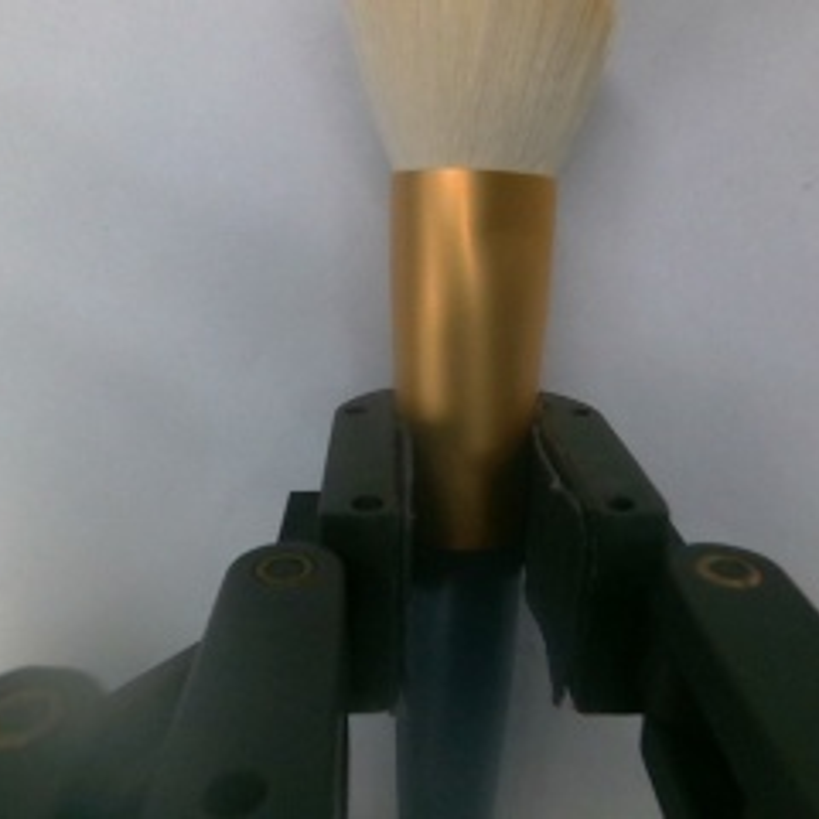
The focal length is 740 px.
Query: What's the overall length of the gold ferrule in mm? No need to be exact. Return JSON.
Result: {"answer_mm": 41}
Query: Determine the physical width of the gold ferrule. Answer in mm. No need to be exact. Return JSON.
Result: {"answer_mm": 16}
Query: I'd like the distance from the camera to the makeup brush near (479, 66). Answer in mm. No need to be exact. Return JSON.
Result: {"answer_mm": 74}
